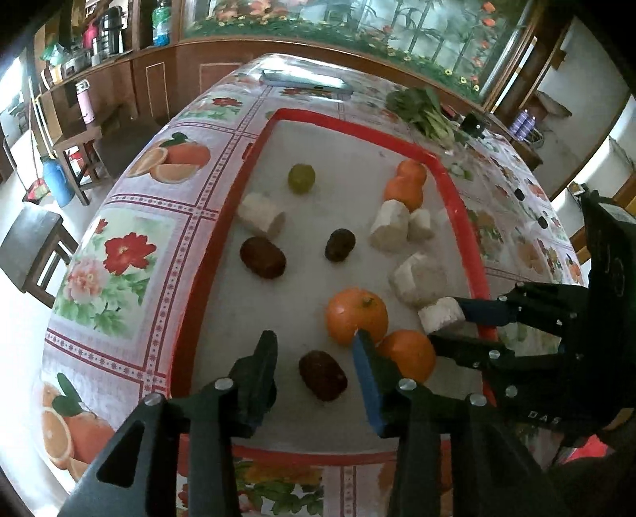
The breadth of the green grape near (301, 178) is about 0.9 in.
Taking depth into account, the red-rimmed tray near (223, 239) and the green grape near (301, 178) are 3.2 in apart.
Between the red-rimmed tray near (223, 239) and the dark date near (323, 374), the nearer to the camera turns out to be the dark date.
